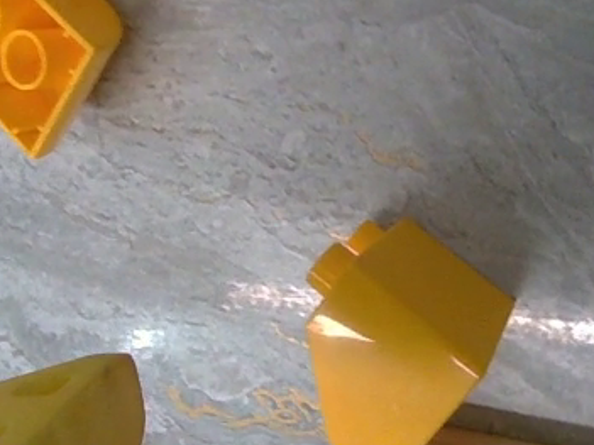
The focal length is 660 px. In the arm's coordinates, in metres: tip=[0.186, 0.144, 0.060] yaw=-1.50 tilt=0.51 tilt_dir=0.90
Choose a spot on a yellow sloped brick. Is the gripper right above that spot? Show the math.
Yellow sloped brick: pixel (403, 352)
Spot straight below the gripper: (415, 339)
Gap right in the picture ≈ -0.002 m
Gap up in the picture ≈ -0.002 m
Picture right, in the arm's axes = (cos(yaw), sin(yaw)) = (cos(-1.50), sin(-1.50)) = (0.071, -0.997)
Picture up, in the arm's axes = (-sin(yaw), cos(yaw)) = (0.997, 0.071)
Move = gap right × picture right + gap up × picture up = -0.002 × (0.071, -0.997) + (-0.002) × (0.997, 0.071) = (-0.002, 0.002) m
Goal = tip + move = (0.186, 0.144) + (-0.002, 0.002) = (0.184, 0.146) m
Distance to move = √((-0.002)² + 0.002²) = 0.003 m
Lined up (within 0.02 m)? 0.003 < 0.02, so yes
